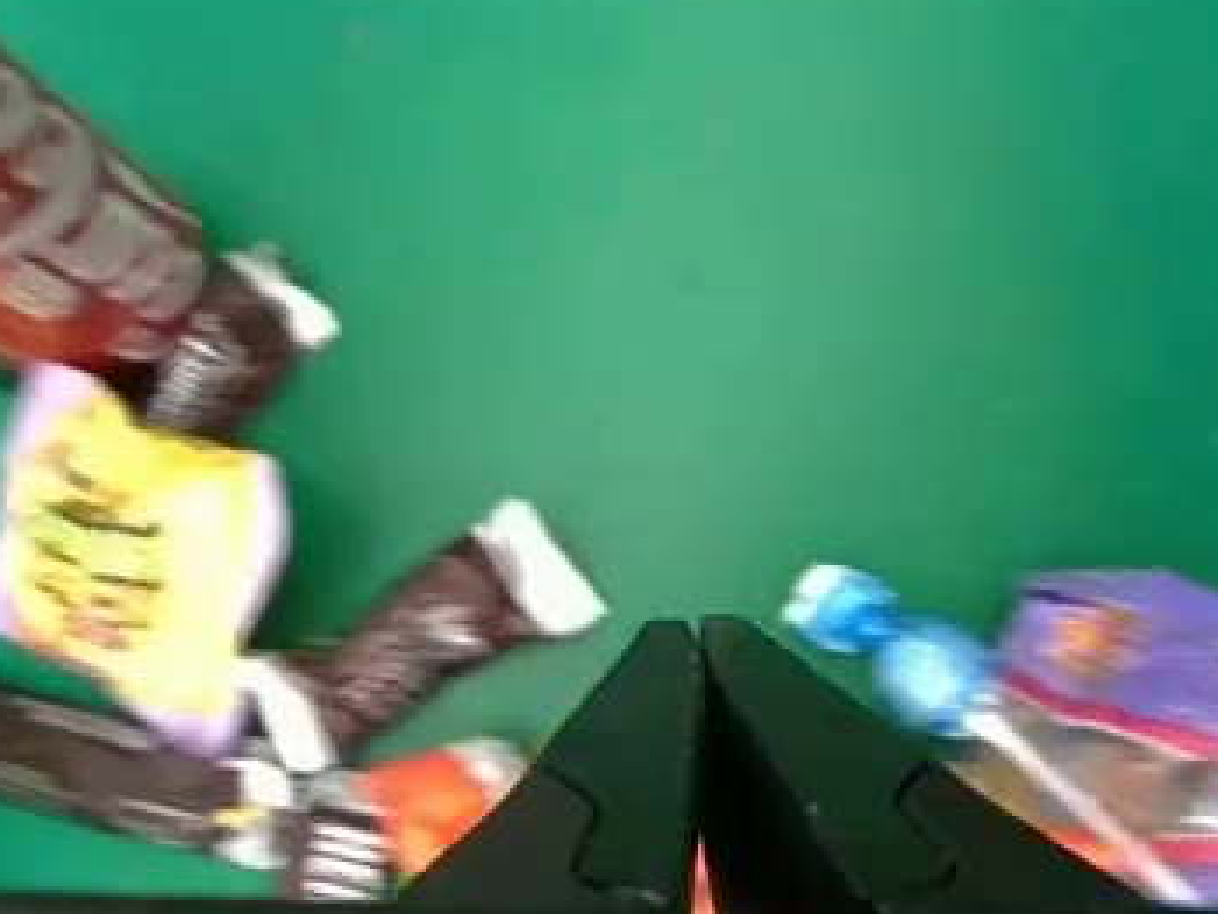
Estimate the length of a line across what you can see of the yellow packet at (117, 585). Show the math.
Physical size ~ 5.7 cm
Edge pixels: (80, 670), (183, 438)
Size in the image = sqrt((183 - 80)**2 + (670 - 438)**2) = 254 px
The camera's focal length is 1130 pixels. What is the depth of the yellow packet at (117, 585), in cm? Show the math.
Distance from the camera = focal length * physical size / size in the image = 1130 * 5.7 / 254 = 25.4 cm
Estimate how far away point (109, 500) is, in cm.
24.0
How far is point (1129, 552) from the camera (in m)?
0.24
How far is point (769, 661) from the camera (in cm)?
9.5
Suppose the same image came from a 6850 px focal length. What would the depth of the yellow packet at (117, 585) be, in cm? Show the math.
Distance from the camera = focal length * physical size / size in the image = 6850 * 5.7 / 254 = 153.7 cm
